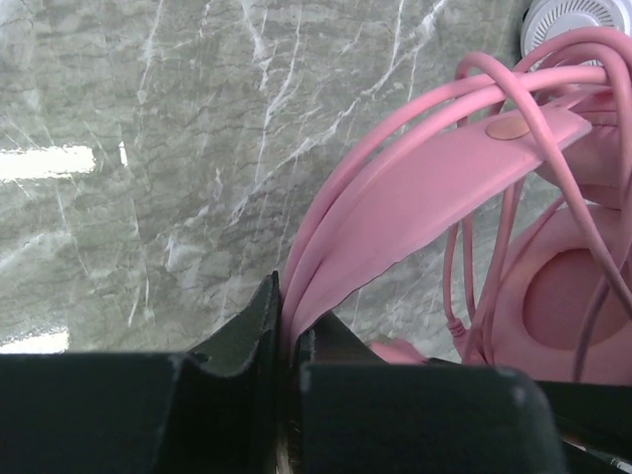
I'm checking: the spot at pixel column 258, row 172 further than 10 cm from the camera? Answer yes or no.
Yes
So is the spot at pixel column 164, row 207 further from the camera than 60 cm, would you say? Answer yes or no.
No
I want to know how far the spot at pixel column 485, row 38 is from the camera. Give it in cm.
Approx. 33.2 cm
What depth does the camera see the spot at pixel column 76, row 216 at? Give it in cm.
Approx. 22.0 cm
For this photo, is the spot at pixel column 504, row 68 or the spot at pixel column 220, row 256 closer to the camera?
The spot at pixel column 504, row 68
Estimate the real-world distance between the spot at pixel column 485, row 38 and the spot at pixel column 504, row 68. Give it in cm.
Approx. 27.9 cm
